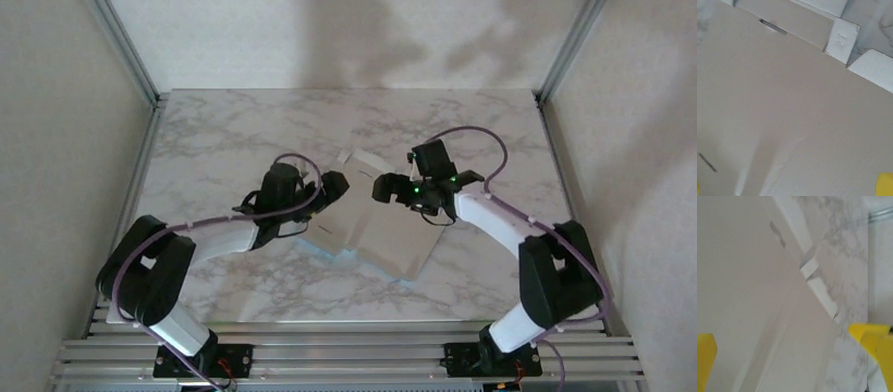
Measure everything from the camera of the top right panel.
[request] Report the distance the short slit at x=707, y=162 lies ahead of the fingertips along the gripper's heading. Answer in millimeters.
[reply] 127 mm
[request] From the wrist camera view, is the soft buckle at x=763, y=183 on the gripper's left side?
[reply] Yes
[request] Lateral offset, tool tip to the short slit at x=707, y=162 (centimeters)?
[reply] 11.1 cm to the left
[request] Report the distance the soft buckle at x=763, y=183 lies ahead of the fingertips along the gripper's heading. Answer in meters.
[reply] 0.084 m
